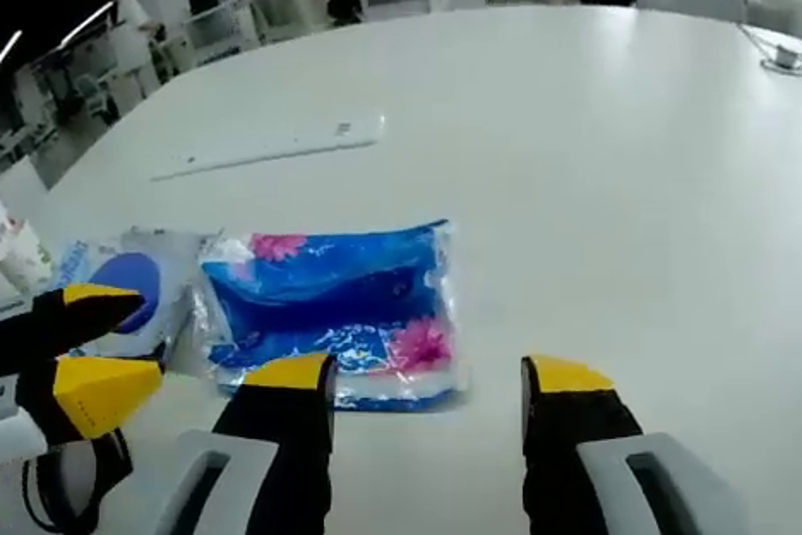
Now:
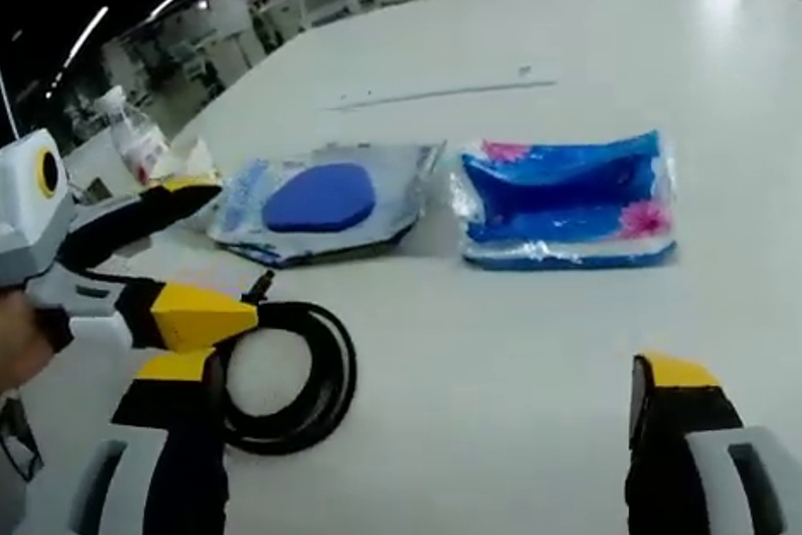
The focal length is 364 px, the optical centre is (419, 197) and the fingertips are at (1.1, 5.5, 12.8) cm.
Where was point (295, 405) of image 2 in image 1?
[87, 512]
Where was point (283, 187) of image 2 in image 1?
[93, 277]
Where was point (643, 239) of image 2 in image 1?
[419, 375]
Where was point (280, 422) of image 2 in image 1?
[81, 524]
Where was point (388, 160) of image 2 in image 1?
[178, 248]
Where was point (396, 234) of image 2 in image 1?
[156, 349]
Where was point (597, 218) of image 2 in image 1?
[367, 341]
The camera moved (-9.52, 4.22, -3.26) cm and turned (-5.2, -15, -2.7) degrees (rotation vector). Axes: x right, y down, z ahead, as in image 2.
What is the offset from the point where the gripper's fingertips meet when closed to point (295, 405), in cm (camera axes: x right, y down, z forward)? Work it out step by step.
Same point in image 1: (87, 512)
Lens distortion: too large to triangulate
Depth ≈ 16.3 cm
Right of the camera ≈ -6.7 cm
Down from the camera ≈ 11.1 cm
Offset = (right, down, depth) − fingertips = (-6.7, 11.1, 16.3) − (1.1, 5.5, 12.8) = (-7.8, 5.6, 3.5) cm
If I closed now, would that point be between the fingertips? no
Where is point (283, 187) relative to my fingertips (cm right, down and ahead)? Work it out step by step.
Same point in image 1: (93, 277)
Lens distortion: too large to triangulate
Depth ≈ 31.9 cm
Right of the camera ≈ -12.5 cm
Down from the camera ≈ -0.9 cm
Offset = (right, down, depth) − fingertips = (-12.5, -0.9, 31.9) − (1.1, 5.5, 12.8) = (-13.6, -6.4, 19.1) cm
If I closed now, would that point be between the fingertips? no
